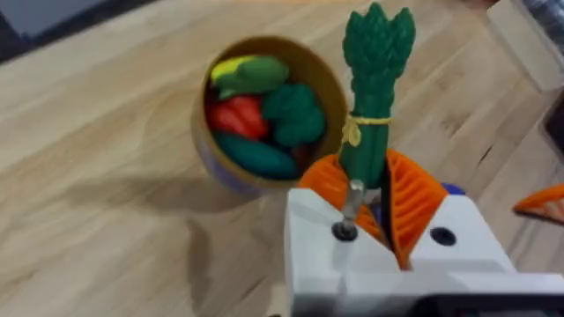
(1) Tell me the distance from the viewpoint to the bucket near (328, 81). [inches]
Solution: Close to 12.0in.
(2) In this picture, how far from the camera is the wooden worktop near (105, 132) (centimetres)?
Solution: Somewhere near 32.4cm.
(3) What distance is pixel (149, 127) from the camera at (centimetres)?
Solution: Looks like 34.0cm.
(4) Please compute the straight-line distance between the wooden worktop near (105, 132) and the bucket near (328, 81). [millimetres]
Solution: 228mm or so.
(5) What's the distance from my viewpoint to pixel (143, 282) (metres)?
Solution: About 0.290m.
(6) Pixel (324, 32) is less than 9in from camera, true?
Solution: nope
